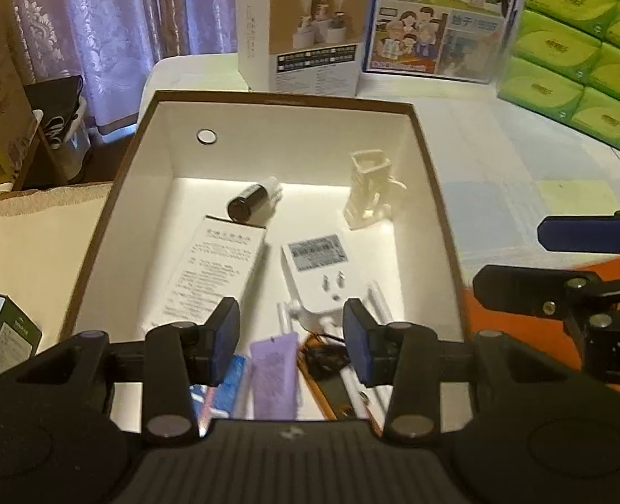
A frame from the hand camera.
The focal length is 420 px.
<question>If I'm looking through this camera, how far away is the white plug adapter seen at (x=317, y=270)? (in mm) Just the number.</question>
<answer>351</answer>
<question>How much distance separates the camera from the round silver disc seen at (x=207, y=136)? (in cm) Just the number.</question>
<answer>39.4</answer>
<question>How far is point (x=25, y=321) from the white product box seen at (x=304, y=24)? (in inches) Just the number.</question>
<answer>23.6</answer>
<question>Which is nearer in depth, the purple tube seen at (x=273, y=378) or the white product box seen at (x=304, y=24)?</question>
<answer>purple tube</answer>
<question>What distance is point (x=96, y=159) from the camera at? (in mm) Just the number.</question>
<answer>1498</answer>
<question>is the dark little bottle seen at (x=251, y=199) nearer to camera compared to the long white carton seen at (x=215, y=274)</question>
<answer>No</answer>
